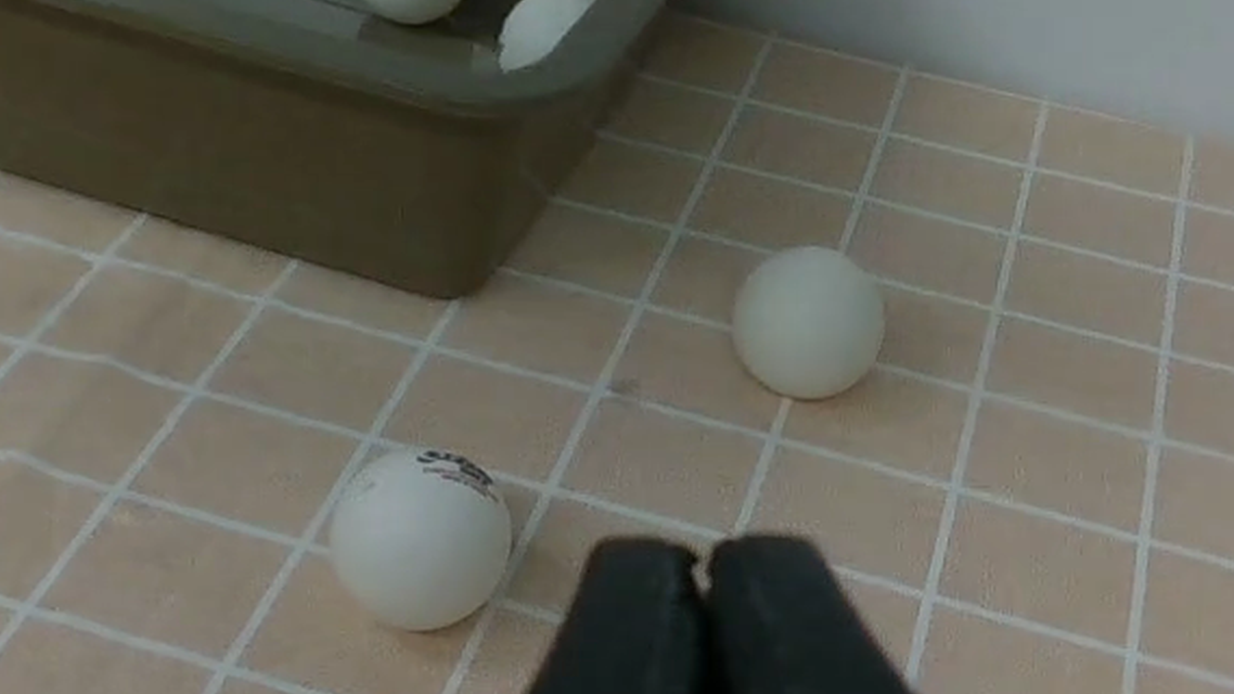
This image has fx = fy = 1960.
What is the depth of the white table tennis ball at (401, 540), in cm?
42.5
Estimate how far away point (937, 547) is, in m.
0.485
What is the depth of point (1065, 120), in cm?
66.1
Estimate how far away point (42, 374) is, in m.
0.505
